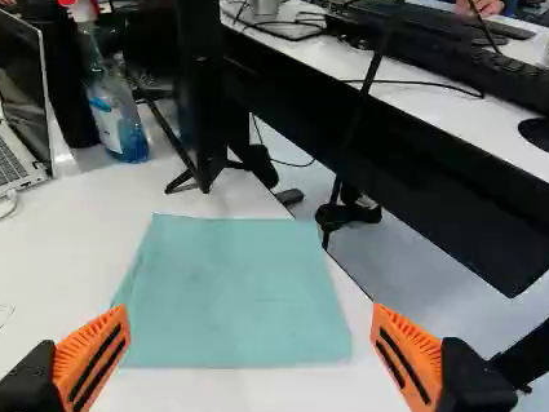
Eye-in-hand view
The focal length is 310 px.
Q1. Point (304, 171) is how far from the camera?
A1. Approximately 78.3 inches.

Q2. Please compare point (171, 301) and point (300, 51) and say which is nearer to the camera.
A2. Point (171, 301).

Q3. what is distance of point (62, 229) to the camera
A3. Approximately 16.7 inches.

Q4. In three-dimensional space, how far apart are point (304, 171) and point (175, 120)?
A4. Approximately 61.3 inches.

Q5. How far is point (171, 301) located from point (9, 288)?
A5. Approximately 8.1 inches.

